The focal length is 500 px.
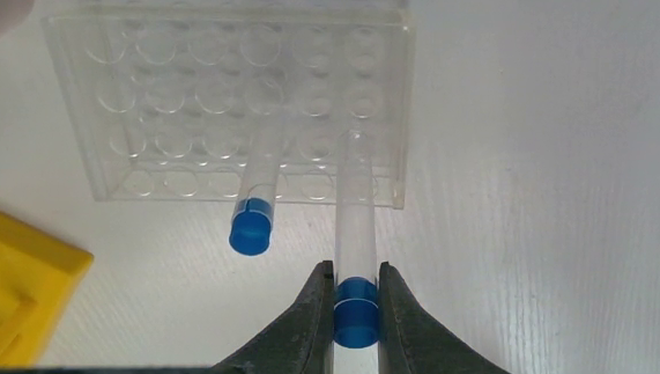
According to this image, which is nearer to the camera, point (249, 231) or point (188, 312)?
point (249, 231)

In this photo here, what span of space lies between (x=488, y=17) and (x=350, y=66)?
6.1 centimetres

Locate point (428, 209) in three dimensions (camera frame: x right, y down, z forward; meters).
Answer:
(0.051, 0.011, 0.253)

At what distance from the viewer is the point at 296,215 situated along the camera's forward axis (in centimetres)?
26.0

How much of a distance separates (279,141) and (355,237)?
0.337 feet

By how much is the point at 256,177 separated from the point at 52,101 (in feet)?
0.329

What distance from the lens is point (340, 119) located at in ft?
0.763

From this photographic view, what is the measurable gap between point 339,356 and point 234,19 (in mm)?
205

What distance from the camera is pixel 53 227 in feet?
0.896

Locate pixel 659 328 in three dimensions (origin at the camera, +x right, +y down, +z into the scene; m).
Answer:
(0.200, 0.085, 0.283)

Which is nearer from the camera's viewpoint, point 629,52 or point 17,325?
point 629,52

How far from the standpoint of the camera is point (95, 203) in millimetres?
264

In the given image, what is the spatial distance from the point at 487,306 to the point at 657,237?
0.098 meters

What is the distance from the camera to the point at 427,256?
0.876 ft

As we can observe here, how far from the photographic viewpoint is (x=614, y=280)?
0.267 meters

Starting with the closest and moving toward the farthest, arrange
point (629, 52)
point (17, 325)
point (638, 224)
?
point (629, 52) → point (638, 224) → point (17, 325)

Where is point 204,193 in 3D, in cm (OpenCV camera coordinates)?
(-6.3, 0.4, 25.7)

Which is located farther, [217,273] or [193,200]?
[217,273]

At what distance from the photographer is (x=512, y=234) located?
0.843 ft

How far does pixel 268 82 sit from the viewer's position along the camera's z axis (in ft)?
0.742

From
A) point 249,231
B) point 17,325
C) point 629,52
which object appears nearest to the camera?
point 249,231

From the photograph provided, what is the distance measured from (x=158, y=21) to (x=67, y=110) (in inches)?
2.54

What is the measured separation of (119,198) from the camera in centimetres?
26.2
